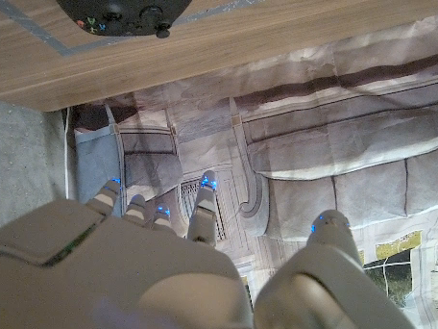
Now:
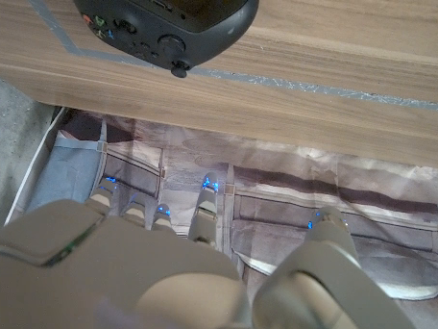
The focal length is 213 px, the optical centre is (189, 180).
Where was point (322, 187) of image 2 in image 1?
[322, 83]
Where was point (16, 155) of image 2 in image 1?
[50, 164]
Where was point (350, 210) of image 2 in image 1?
[353, 94]
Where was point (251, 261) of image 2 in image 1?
[272, 174]
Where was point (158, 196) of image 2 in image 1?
[176, 152]
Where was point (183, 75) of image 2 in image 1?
[167, 34]
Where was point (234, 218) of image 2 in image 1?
[248, 144]
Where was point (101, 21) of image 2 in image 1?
[92, 20]
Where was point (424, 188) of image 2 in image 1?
[428, 40]
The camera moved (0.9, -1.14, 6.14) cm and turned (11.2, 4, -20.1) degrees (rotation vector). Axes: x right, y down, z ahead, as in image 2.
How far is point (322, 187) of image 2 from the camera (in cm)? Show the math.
In image 1: (322, 83)
Lens distortion: small, but non-square pixels can throw off triangulation
Estimated depth: about 53.9 cm
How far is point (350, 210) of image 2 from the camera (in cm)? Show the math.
In image 1: (353, 94)
Lens distortion: small, but non-square pixels can throw off triangulation
Estimated depth: about 53.1 cm
